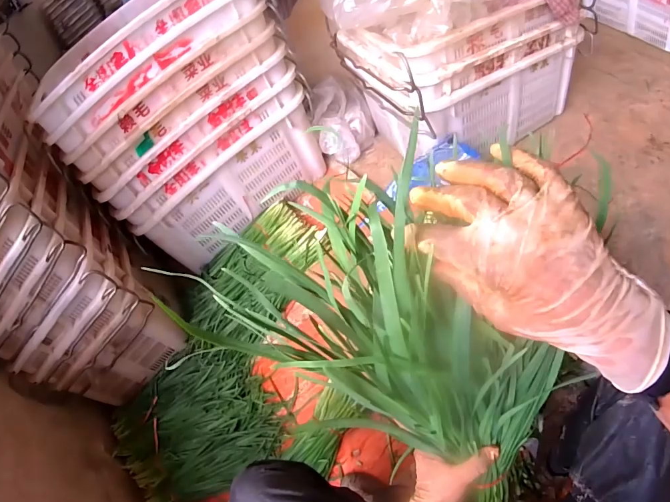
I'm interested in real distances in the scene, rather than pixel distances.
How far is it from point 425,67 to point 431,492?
2.684ft

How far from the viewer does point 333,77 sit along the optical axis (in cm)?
127.8

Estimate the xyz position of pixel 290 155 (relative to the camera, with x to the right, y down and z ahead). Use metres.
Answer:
(-0.142, -0.280, 1.202)

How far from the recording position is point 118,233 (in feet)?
3.34

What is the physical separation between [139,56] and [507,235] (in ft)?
3.01

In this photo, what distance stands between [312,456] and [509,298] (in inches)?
29.87

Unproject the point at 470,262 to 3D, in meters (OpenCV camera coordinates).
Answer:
(0.080, 0.007, 0.234)

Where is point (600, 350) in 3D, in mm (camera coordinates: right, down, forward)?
(162, 65, 212)

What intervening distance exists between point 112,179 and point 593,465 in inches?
44.91

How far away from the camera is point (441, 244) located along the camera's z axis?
0.25 m

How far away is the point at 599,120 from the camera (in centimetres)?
113.6

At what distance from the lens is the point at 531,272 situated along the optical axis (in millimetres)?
213

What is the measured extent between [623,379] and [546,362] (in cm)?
11.6

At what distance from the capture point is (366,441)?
2.921 feet

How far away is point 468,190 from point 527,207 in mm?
39

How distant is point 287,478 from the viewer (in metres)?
0.52

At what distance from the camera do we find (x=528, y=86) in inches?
39.90

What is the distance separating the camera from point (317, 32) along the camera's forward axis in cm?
121.1
